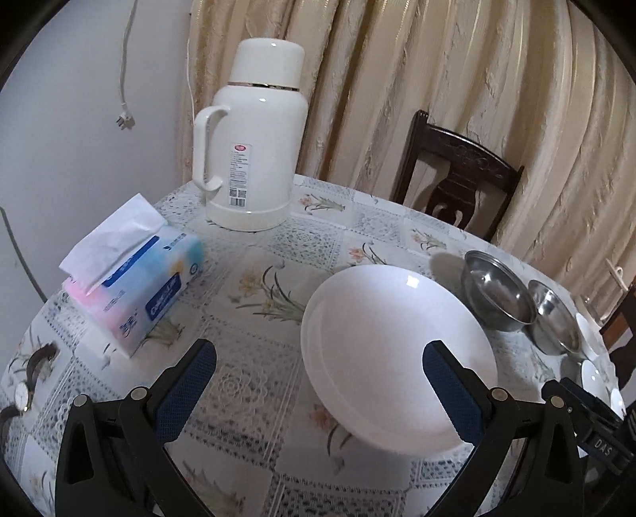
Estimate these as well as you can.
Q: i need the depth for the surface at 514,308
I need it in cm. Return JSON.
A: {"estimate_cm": 28.6}
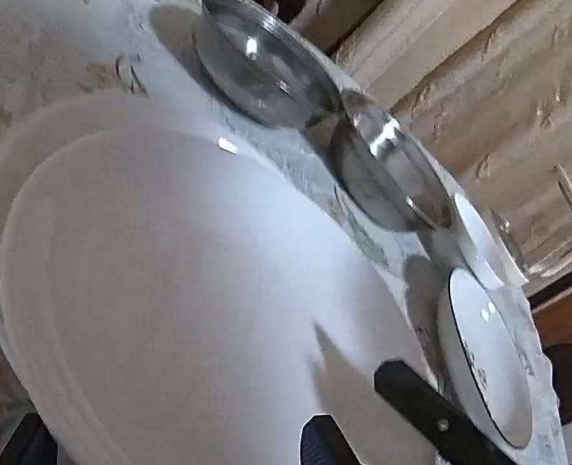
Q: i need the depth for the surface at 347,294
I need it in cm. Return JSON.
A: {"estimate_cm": 24.0}
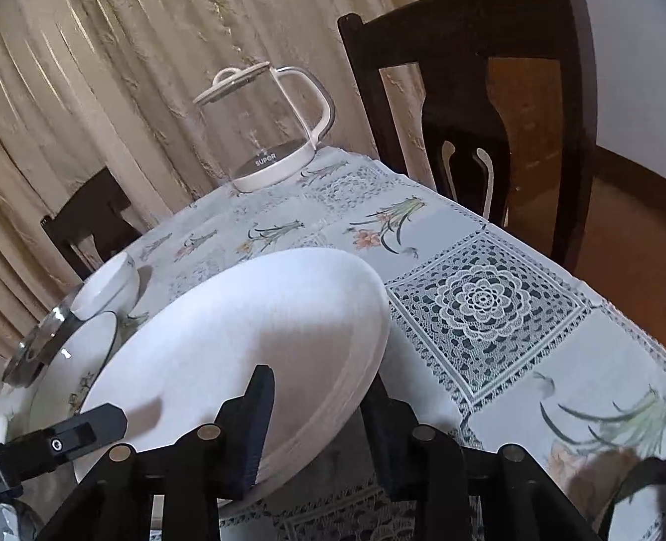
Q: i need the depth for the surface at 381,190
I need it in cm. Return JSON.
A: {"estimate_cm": 31.0}
